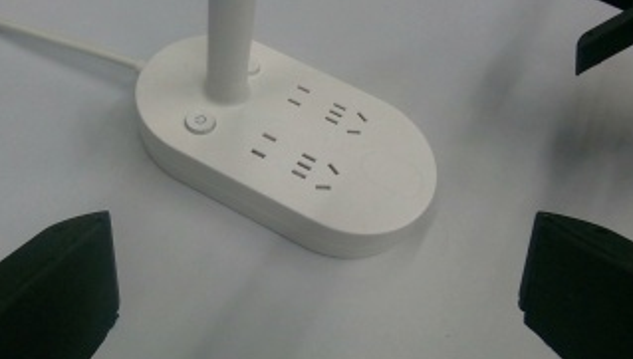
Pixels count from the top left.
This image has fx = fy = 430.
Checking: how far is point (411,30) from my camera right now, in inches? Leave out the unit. 14.4
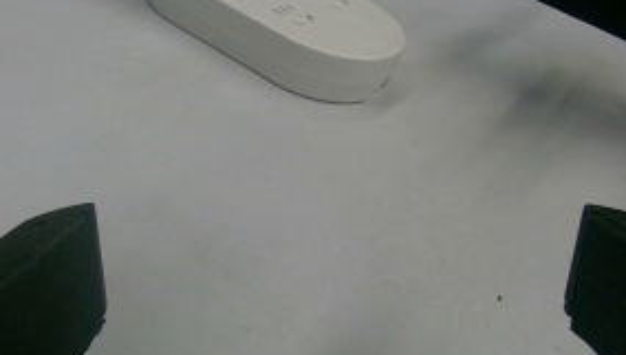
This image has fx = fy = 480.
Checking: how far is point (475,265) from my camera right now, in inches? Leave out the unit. 8.5
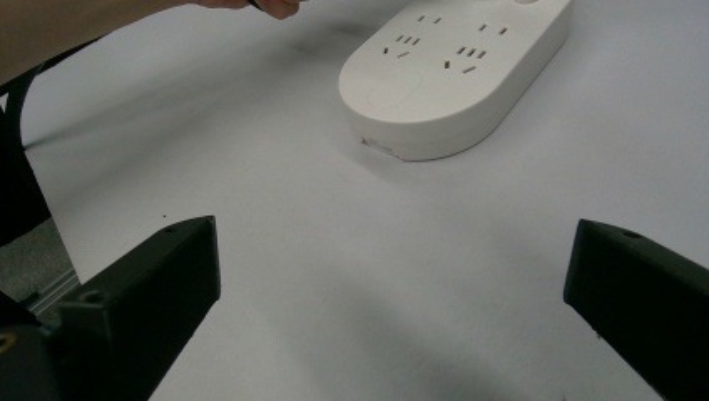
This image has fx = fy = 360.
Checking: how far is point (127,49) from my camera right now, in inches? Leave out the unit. 16.9
